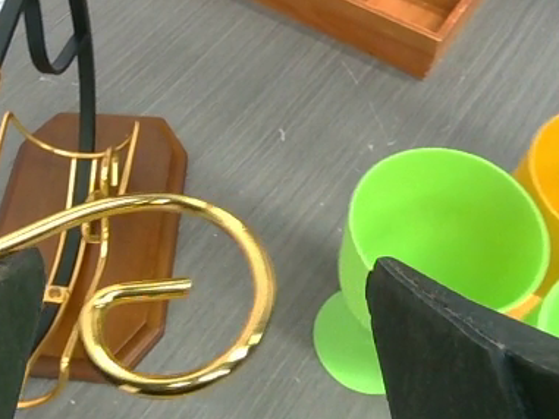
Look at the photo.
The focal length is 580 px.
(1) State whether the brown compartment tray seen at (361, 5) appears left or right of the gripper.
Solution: Right
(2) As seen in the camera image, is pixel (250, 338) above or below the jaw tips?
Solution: Below
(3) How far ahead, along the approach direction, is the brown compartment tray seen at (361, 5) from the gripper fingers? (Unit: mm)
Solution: Around 352 mm
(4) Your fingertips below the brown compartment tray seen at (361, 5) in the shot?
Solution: Yes
